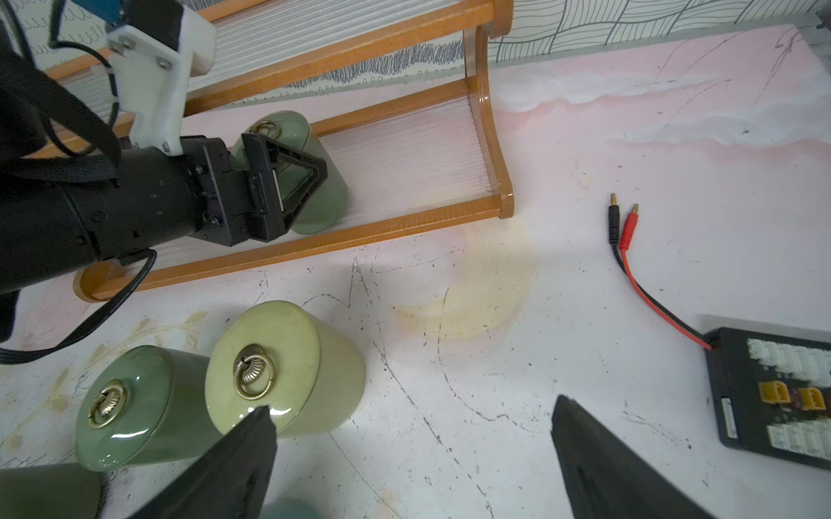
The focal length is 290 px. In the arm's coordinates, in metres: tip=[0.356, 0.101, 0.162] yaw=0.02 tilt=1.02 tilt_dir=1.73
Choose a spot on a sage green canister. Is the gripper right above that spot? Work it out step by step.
Sage green canister: pixel (143, 420)
Spot straight below the gripper: (454, 432)
Gap right in the image ≈ -0.200 m
Gap up in the image ≈ 0.003 m
Image right, in the arm's axes = (cos(yaw), sin(yaw)) = (cos(0.02), sin(0.02)) = (1.000, 0.020)
Image up, in the arm's axes = (-sin(yaw), cos(yaw)) = (-0.020, 1.000)
Move = gap right × image right + gap up × image up = -0.200 × (1.000, 0.020) + 0.003 × (-0.020, 1.000) = (-0.200, -0.001) m
New position = tip + move = (0.356, 0.101) + (-0.200, -0.001) = (0.156, 0.100) m
Distance to move = √((-0.200)² + (-0.001)²) = 0.200 m
Lined up (within 0.02 m)? 0.200 ≥ 0.02, so no
